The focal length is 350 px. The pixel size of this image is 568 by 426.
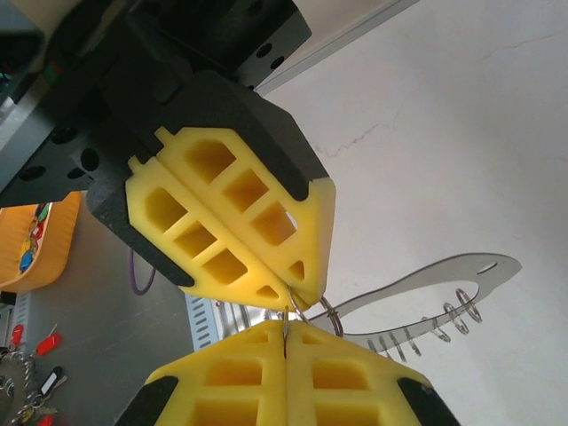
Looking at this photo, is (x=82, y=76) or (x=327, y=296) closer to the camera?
(x=82, y=76)

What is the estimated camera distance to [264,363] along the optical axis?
2.74 inches

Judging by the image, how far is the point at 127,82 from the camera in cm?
8.1

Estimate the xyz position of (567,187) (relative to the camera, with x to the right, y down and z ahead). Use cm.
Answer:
(30.7, -2.7, 37.2)

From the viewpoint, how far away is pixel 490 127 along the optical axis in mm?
437

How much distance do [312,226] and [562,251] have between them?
37.9 centimetres

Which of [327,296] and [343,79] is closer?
[327,296]

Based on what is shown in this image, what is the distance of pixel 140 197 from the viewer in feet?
0.31

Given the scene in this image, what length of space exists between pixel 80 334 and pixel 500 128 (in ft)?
2.25

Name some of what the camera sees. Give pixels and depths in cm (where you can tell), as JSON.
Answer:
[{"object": "yellow bin", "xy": [35, 240]}, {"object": "curved grey metal strip", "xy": [414, 278], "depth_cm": 39.5}]

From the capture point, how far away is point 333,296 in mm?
423

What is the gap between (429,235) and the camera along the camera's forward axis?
1.341 ft

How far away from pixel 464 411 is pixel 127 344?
1.463 ft

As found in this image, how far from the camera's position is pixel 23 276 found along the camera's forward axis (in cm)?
59.9

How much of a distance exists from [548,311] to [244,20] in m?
0.38

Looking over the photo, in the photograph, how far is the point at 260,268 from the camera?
0.10 metres

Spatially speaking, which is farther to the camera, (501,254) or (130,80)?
(501,254)

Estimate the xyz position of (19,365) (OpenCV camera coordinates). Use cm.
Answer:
(-43.3, 25.1, 57.0)
